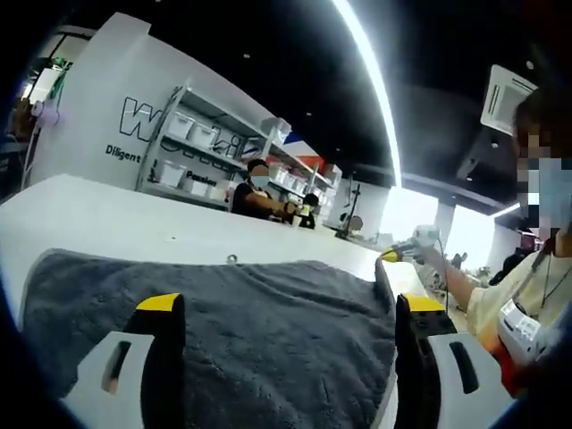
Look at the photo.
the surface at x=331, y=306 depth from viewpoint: 0.291 meters
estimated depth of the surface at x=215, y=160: 2.707 meters
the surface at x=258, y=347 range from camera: 0.150 meters
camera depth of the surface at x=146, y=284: 0.167 meters
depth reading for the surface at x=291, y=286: 0.332 meters
